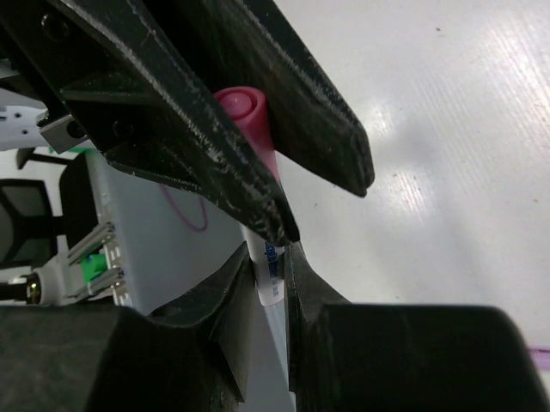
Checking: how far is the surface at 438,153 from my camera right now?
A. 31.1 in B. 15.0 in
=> B. 15.0 in
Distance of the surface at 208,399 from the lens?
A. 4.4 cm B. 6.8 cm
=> B. 6.8 cm
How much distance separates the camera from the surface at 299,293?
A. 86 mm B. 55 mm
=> A. 86 mm
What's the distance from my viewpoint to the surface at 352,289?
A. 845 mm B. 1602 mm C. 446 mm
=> C. 446 mm
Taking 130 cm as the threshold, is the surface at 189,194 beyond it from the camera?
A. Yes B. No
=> B. No
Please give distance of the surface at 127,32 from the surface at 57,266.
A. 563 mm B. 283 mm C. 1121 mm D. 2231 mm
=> C. 1121 mm
